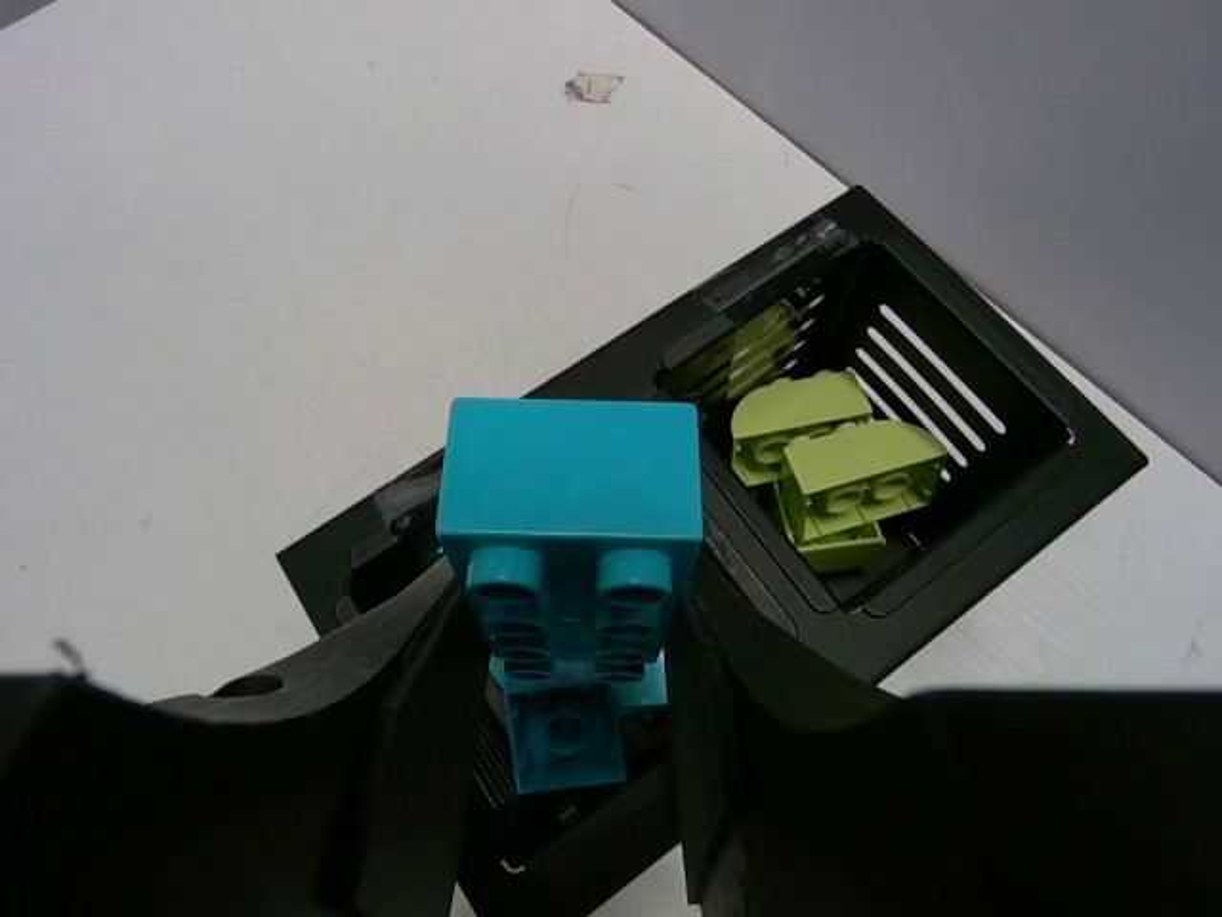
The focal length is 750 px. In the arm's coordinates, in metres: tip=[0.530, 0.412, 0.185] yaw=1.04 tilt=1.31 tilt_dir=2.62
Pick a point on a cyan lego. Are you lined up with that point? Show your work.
Cyan lego: at (569, 499)
Where the gripper would land, going straight down: (580, 552)
Offset right in the picture ≈ 0.002 m
Offset up in the picture ≈ -0.010 m (measured in the arm's xy plane; from this camera angle, the point appears above the landing spot)
Picture right, in the arm's axes = (cos(yaw), sin(yaw)) = (cos(1.04), sin(1.04)) = (0.506, 0.862)
Picture up, in the arm's axes = (-sin(yaw), cos(yaw)) = (-0.862, 0.506)
Move = offset right × picture right + offset up × picture up = 0.002 × (0.506, 0.862) + (-0.010) × (-0.862, 0.506) = (0.010, -0.003) m
Goal = tip + move = (0.530, 0.412) + (0.010, -0.003) = (0.540, 0.409) m
Length of the move = √(0.010² + (-0.003)²) = 0.010 m
Lined up (within 0.02 m)? 0.010 < 0.02, so yes
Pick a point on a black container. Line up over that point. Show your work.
Black container: at (974, 564)
Where the gripper would land, going straight down: (580, 552)
Offset right in the picture ≈ 0.090 m
Offset up in the picture ≈ 0.007 m
Picture right, in the arm's axes = (cos(yaw), sin(yaw)) = (cos(1.04), sin(1.04)) = (0.506, 0.862)
Picture up, in the arm's axes = (-sin(yaw), cos(yaw)) = (-0.862, 0.506)
Move = offset right × picture right + offset up × picture up = 0.090 × (0.506, 0.862) + 0.007 × (-0.862, 0.506) = (0.040, 0.081) m
Goal = tip + move = (0.530, 0.412) + (0.040, 0.081) = (0.570, 0.493) m
Length of the move = √(0.040² + 0.081²) = 0.090 m
Already lined up (within 0.02 m)? 0.090 ≥ 0.02, so no
